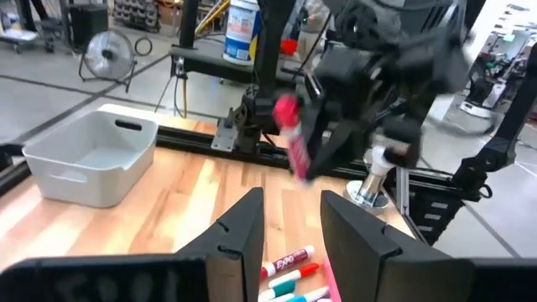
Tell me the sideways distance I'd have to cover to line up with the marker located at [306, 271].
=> 42 millimeters right
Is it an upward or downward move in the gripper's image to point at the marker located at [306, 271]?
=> Down
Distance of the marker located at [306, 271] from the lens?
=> 404 millimeters
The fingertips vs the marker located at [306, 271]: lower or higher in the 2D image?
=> Higher
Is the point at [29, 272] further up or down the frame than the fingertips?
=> Down
